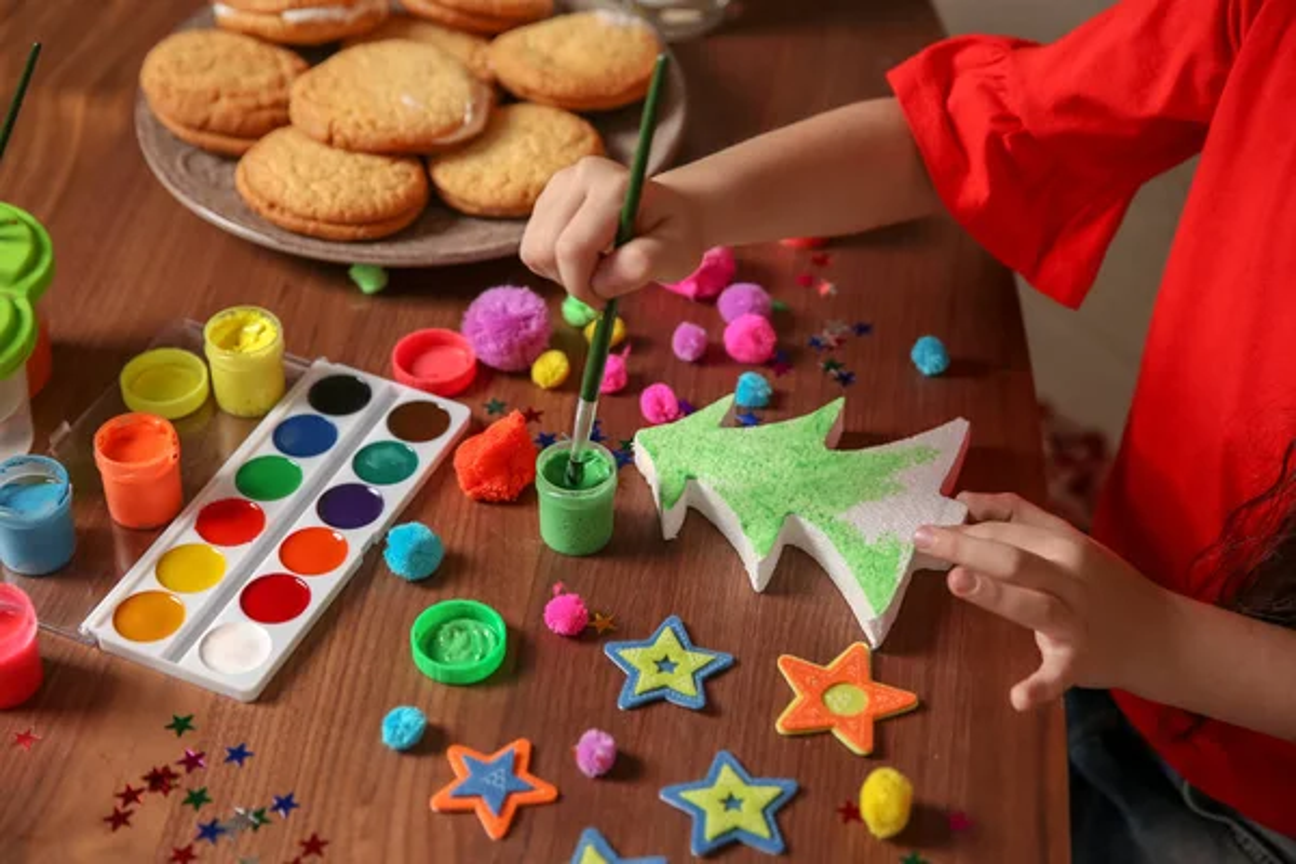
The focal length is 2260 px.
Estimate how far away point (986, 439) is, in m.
0.940
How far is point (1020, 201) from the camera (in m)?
0.987
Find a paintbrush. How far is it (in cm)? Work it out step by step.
Pixel: (610, 309)
Opposite edges: (571, 487), (662, 55)
Apparent span = sqrt((662 - 571)^2 + (487 - 55)^2) = 441 px
Physical span: about 16.5 cm
Distance from the camera = focal length * physical span / apparent span = 2260 * 16.5 / 441 = 84.6 cm
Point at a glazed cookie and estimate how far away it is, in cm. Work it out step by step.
Pixel: (389, 100)
Opposite edges: (290, 102), (491, 100)
Apparent span = sqrt((491 - 290)^2 + (102 - 100)^2) = 201 px
Physical span: about 9.0 cm
Distance from the camera = focal length * physical span / apparent span = 2260 * 9.0 / 201 = 101.2 cm
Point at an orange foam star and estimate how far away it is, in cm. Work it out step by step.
Pixel: (839, 698)
Opposite edges: (793, 692), (916, 707)
Apparent span = sqrt((916 - 793)^2 + (707 - 692)^2) = 124 px
Physical span: about 4.5 cm
Distance from the camera = focal length * physical span / apparent span = 2260 * 4.5 / 124 = 82.0 cm
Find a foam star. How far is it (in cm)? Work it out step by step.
Pixel: (733, 806)
Opposite edges: (662, 795), (776, 815)
Apparent span = sqrt((776 - 662)^2 + (815 - 795)^2) = 116 px
Physical span: about 4.1 cm
Distance from the camera = focal length * physical span / apparent span = 2260 * 4.1 / 116 = 79.9 cm
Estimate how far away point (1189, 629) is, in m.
0.869
